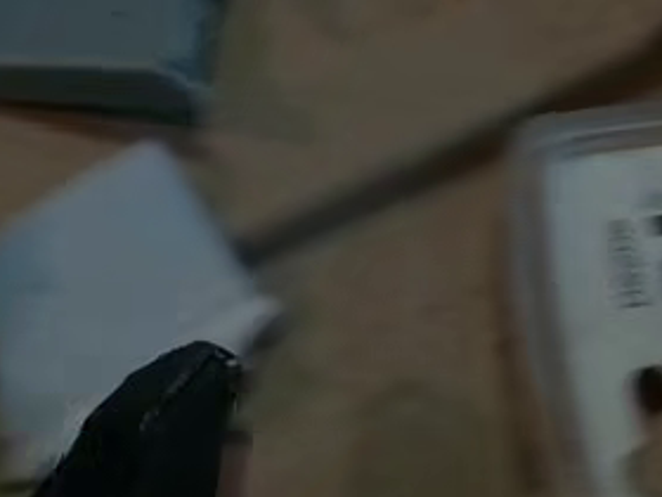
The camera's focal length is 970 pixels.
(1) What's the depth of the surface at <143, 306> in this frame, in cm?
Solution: That's 12.8 cm.
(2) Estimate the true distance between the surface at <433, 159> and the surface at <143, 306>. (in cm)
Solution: The distance is about 4.8 cm.
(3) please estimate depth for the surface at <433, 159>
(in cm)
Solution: The depth is 14.4 cm.
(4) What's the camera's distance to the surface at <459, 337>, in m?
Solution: 0.135 m from the camera.
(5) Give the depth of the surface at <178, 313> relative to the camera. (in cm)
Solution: 12.7 cm, roughly.
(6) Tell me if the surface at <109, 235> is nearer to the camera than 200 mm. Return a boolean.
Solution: true
